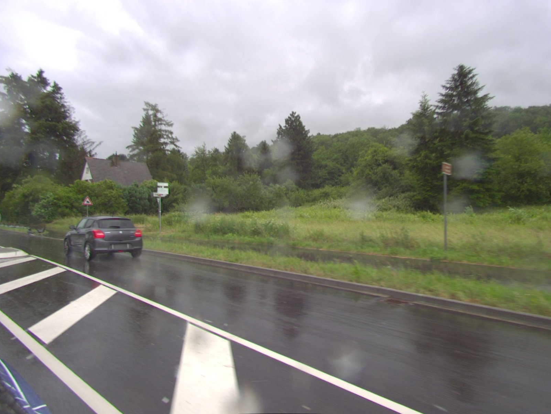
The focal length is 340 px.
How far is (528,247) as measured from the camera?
944cm

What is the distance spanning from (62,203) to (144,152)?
27.4 metres

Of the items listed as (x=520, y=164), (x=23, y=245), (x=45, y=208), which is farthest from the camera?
(x=520, y=164)

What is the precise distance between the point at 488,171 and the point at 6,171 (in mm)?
59840

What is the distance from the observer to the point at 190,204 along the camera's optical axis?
43.0 meters

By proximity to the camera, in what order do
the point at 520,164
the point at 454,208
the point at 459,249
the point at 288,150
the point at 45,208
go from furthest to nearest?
the point at 288,150 → the point at 454,208 → the point at 520,164 → the point at 45,208 → the point at 459,249

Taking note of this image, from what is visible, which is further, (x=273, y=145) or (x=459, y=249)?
(x=273, y=145)

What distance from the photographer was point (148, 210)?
43838mm

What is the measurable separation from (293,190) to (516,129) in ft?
121

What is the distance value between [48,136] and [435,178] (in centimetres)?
5571

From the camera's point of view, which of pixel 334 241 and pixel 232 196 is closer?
pixel 334 241

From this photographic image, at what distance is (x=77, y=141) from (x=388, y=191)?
4772cm

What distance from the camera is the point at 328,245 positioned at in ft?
45.5

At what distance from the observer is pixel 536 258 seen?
8770 millimetres

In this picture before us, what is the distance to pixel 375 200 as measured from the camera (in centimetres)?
4672

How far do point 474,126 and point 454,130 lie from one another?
311 cm

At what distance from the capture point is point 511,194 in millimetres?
44131

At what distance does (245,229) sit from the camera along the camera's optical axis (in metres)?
17.9

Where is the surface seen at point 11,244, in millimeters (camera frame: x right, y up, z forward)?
(-9593, -1326, 12752)

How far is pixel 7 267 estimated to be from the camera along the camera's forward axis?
10.4 meters

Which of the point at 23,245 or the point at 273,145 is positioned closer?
the point at 23,245

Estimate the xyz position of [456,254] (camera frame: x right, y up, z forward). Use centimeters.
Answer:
(535, -137, 1002)

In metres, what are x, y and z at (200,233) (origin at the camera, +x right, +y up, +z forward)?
(-4.42, -1.52, 20.41)
